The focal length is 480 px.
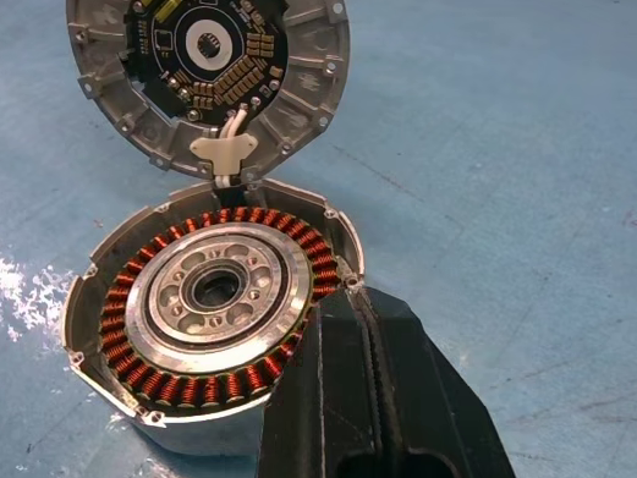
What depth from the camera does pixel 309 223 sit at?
6.89 inches

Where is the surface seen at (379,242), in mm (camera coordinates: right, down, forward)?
(24, 2, 196)

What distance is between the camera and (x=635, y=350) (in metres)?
0.154

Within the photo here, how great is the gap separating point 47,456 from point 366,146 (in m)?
0.185

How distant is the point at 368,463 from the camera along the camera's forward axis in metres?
0.060

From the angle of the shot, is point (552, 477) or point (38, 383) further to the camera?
point (38, 383)

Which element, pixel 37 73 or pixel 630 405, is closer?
pixel 630 405

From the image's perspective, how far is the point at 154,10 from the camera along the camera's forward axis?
0.158 m

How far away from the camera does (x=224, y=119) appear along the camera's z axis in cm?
17.5

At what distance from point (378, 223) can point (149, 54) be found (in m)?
0.108

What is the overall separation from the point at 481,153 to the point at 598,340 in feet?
0.324

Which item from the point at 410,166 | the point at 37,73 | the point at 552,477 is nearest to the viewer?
the point at 552,477

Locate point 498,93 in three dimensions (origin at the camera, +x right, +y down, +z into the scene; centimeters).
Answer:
(9.2, -7.5, 25.2)

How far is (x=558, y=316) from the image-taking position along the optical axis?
0.540 ft

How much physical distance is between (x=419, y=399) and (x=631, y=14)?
0.313m

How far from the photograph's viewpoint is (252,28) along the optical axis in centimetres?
15.8

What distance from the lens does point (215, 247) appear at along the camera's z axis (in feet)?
0.546

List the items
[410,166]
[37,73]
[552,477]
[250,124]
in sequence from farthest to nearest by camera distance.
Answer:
[37,73] > [410,166] > [250,124] > [552,477]

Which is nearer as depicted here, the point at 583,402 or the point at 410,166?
the point at 583,402

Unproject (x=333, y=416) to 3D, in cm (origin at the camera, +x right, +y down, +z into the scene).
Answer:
(0.2, 2.3, 6.3)

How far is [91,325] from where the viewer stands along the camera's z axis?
6.10 inches

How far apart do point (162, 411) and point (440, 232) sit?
12.4 cm

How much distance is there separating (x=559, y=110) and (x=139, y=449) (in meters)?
0.233
